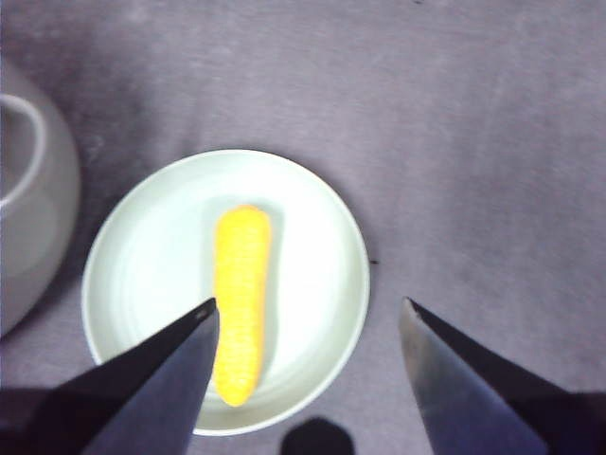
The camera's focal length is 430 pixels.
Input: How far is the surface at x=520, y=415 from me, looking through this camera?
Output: approx. 2.8 inches
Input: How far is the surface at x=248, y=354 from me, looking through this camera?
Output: approx. 11.2 inches
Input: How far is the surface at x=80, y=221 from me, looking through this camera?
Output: approx. 13.6 inches
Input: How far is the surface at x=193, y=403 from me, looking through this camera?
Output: approx. 4.2 inches
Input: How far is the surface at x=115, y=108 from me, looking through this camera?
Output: approx. 14.7 inches
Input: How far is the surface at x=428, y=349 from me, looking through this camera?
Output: approx. 4.2 inches
